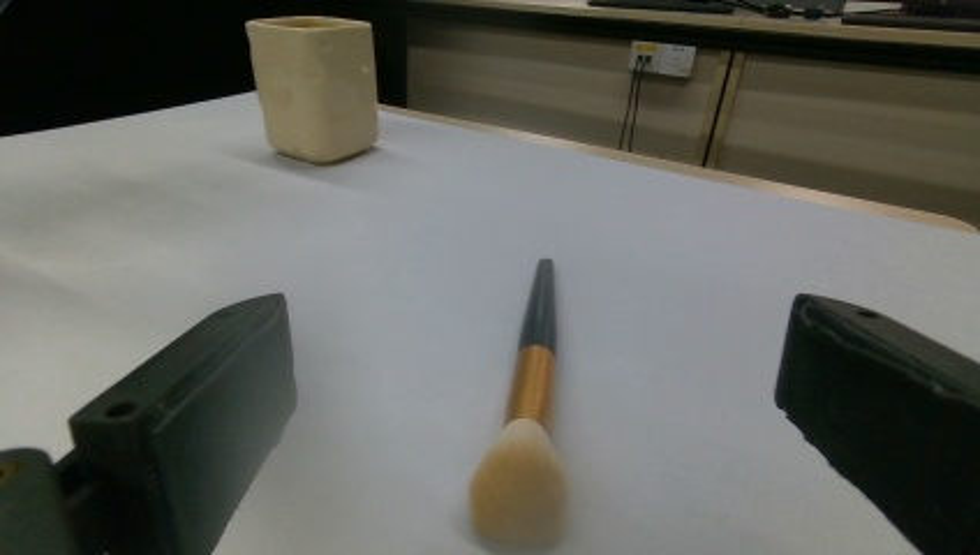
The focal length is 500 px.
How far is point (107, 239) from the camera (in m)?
0.310
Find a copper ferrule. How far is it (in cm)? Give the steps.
Position in the image: (528, 405)
Endpoints: (510, 382), (552, 387)
Apparent size = √((552 − 510)² + (387 − 382)²) = 42 px
True size ≈ 1.6 cm
Depth = focal length × true size ÷ apparent size = 500 × 1.6 ÷ 42 = 19.0 cm
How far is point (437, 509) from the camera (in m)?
0.162
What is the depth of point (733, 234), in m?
0.344
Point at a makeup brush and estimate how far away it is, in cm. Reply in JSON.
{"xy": [518, 493], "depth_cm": 14.7}
